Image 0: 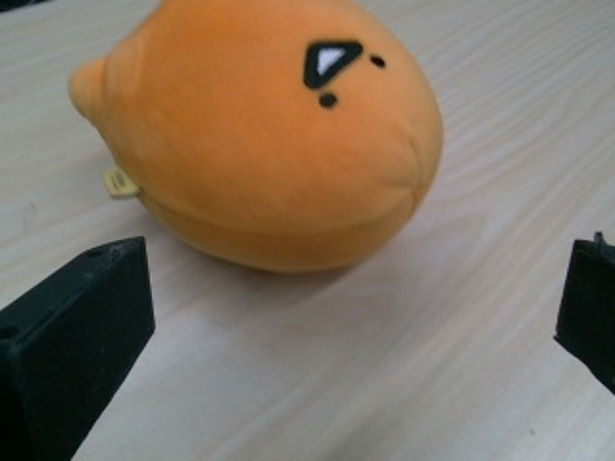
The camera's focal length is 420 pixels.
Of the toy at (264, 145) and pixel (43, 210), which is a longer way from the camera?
pixel (43, 210)

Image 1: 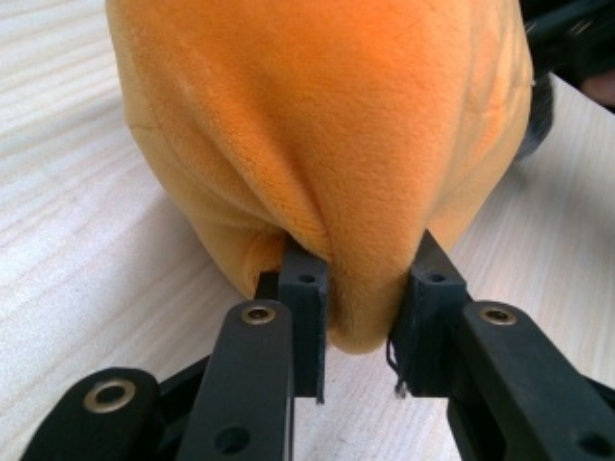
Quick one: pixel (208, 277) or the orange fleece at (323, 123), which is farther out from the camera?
pixel (208, 277)

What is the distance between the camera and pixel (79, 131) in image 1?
~159 mm

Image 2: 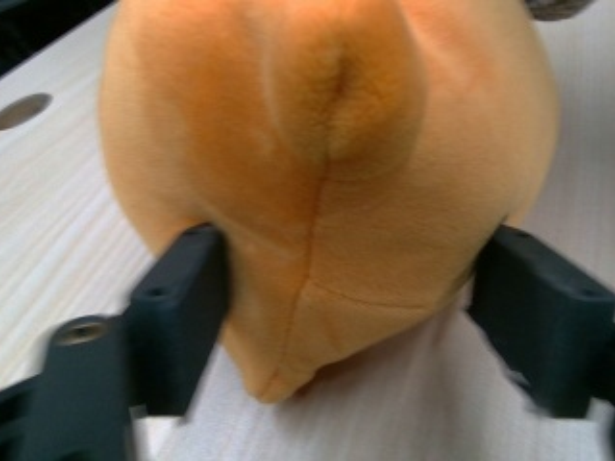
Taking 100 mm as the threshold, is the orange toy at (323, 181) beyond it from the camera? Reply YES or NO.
NO

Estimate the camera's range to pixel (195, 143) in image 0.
~137 mm

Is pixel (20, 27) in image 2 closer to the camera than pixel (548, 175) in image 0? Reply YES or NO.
NO

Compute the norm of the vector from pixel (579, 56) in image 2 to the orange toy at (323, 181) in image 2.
~215 mm

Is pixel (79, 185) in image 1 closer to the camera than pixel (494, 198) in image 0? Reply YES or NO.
YES

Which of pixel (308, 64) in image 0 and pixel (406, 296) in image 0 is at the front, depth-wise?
pixel (308, 64) in image 0

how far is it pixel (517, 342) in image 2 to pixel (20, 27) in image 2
~2065 mm

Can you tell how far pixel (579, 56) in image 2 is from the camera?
~214 mm

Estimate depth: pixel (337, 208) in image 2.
~76 mm

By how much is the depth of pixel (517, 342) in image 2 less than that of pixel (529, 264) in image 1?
124 mm

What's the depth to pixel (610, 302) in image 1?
~204 mm

